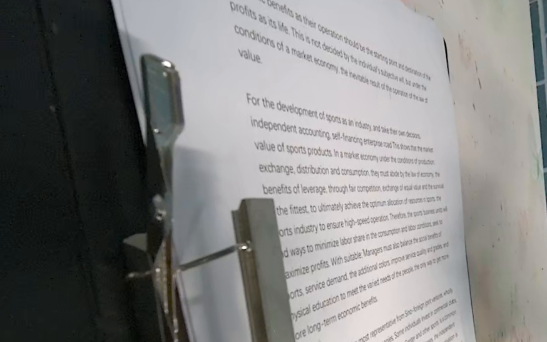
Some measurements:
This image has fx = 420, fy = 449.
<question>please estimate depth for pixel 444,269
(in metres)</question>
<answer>0.235</answer>
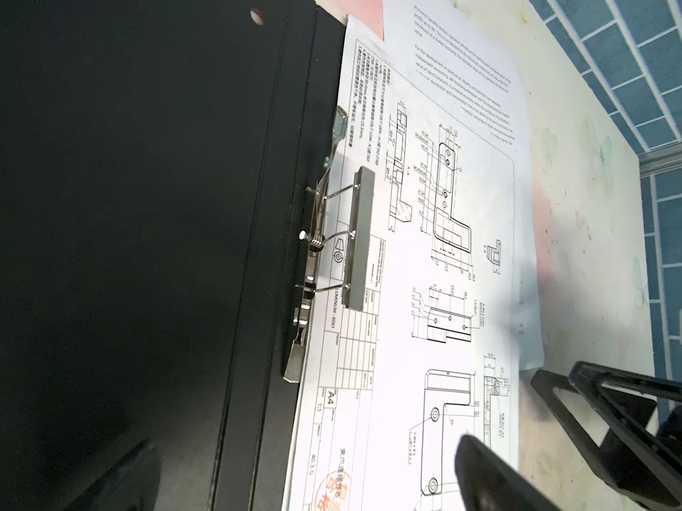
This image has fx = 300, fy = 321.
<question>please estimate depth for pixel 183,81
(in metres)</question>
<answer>0.126</answer>
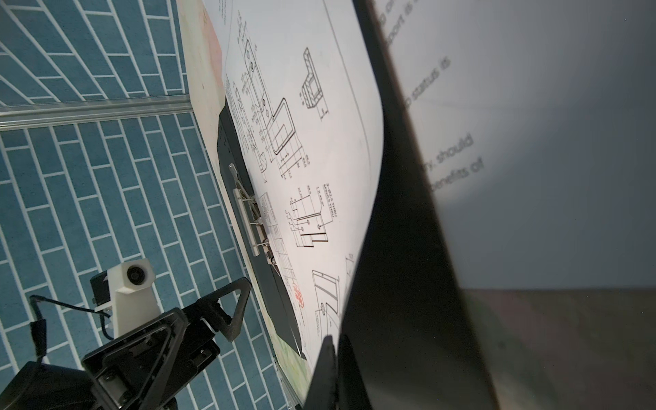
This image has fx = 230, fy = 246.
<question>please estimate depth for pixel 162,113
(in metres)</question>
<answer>0.622</answer>
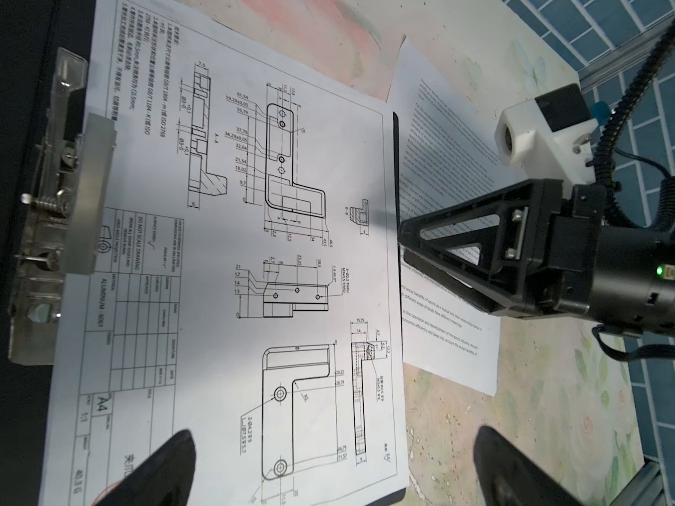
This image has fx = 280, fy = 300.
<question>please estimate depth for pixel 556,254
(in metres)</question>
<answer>0.145</answer>
